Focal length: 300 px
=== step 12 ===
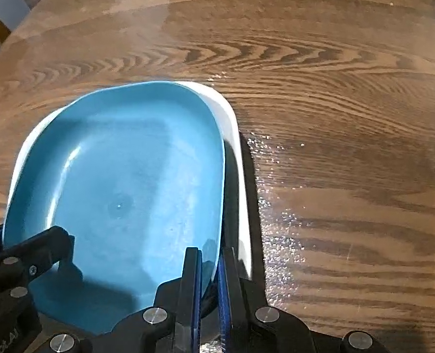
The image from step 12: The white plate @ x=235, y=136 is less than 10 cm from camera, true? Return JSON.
{"estimate": false}
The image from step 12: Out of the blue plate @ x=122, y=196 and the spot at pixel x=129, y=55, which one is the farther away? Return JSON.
{"estimate": "spot at pixel x=129, y=55"}
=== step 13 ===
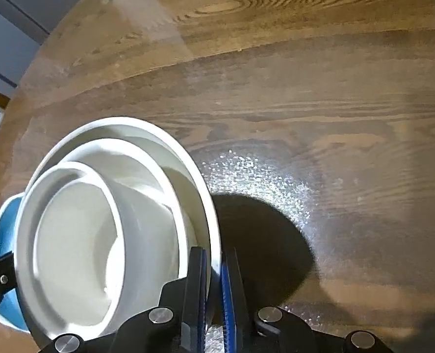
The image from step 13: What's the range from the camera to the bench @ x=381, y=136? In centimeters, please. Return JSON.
{"estimate_cm": 17.4}
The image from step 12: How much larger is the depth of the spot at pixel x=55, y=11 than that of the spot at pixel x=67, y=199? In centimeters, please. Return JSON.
{"estimate_cm": 15.5}
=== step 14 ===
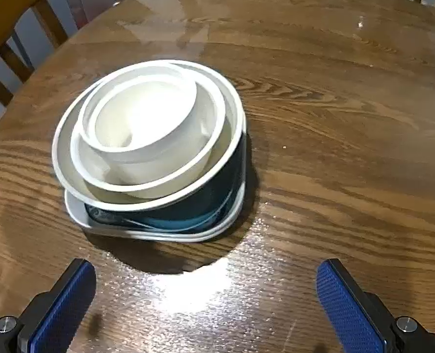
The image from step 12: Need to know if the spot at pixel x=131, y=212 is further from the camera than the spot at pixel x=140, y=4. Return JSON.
{"estimate": false}
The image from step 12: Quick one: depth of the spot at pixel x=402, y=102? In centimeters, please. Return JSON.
{"estimate_cm": 19.6}
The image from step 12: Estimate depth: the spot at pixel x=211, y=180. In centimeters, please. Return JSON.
{"estimate_cm": 16.2}
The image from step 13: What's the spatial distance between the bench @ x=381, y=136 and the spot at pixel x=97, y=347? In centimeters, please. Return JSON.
{"estimate_cm": 18.8}
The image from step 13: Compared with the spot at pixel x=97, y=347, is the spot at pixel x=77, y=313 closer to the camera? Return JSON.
{"estimate": false}
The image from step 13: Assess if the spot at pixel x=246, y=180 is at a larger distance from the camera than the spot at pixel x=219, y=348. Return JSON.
{"estimate": true}
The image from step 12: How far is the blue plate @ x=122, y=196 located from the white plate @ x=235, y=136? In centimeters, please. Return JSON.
{"estimate_cm": 7.7}
